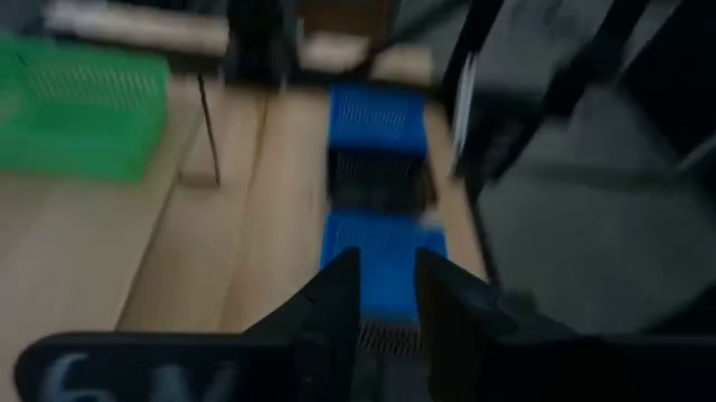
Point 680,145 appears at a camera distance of 221 cm.
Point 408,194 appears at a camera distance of 55 cm.
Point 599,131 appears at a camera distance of 228 cm.
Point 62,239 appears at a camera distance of 28 cm.
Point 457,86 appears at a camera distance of 66 cm.
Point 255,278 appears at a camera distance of 43 cm.
